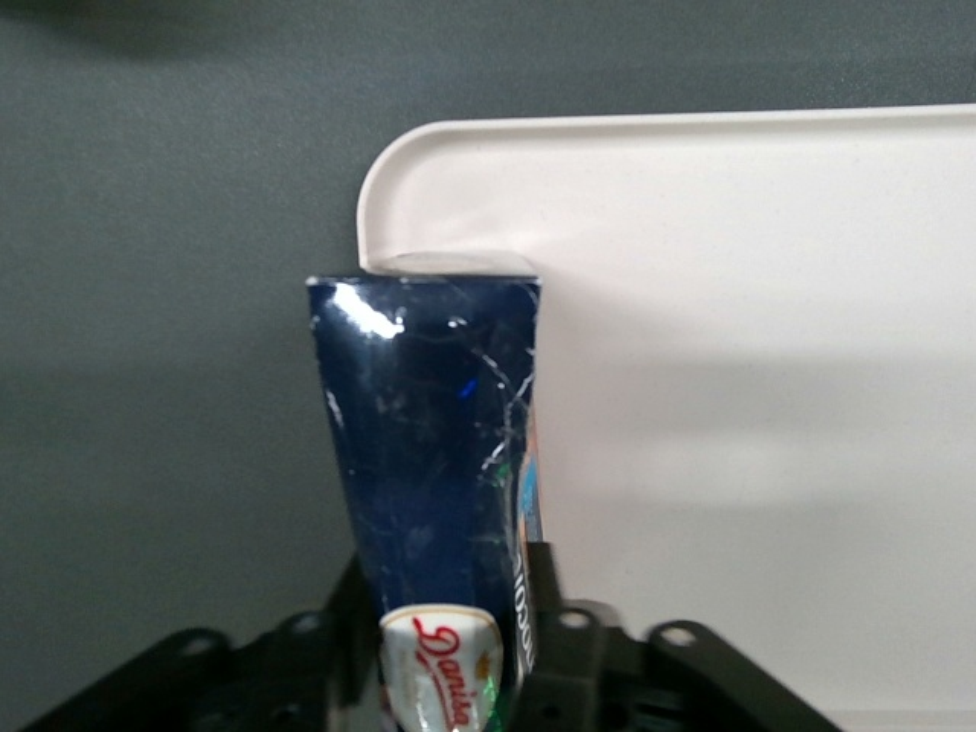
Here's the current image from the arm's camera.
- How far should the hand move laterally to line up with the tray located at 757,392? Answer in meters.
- right by 0.116 m
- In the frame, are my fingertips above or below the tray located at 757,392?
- below
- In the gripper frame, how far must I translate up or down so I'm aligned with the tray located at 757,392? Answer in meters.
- up by 0.033 m
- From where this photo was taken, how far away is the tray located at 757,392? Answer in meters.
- 0.231 m
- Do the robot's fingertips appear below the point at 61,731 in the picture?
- no
